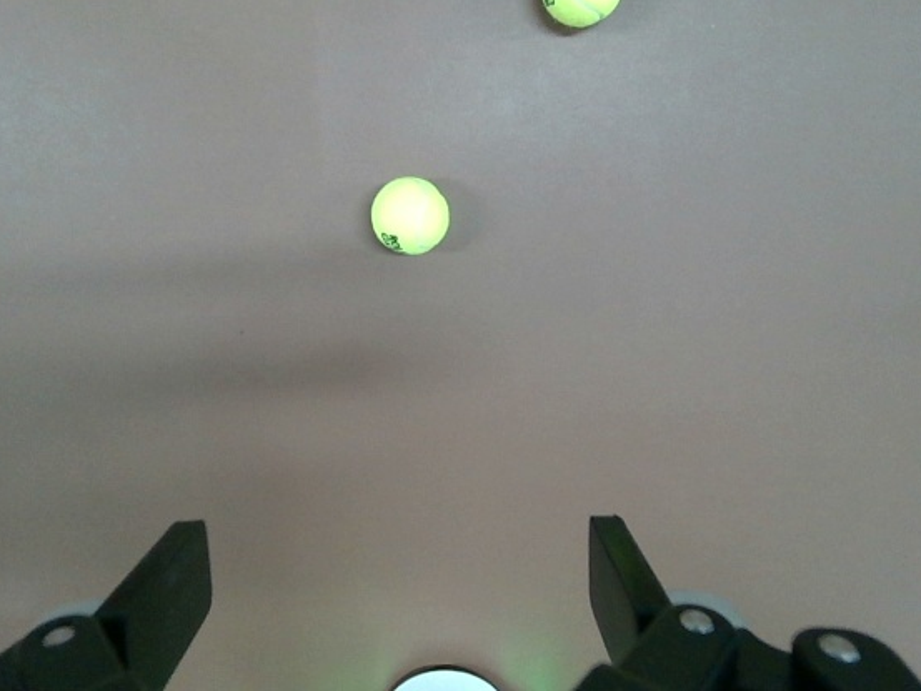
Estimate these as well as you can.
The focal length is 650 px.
Input: Edge to edge, how wide is the yellow-green tennis ball @ column 410, row 208 (millimetres)?
Output: approximately 66 millimetres
Input: From this vantage point, how far off is the yellow-green tennis ball @ column 410, row 208 (millimetres)?
Output: approximately 547 millimetres
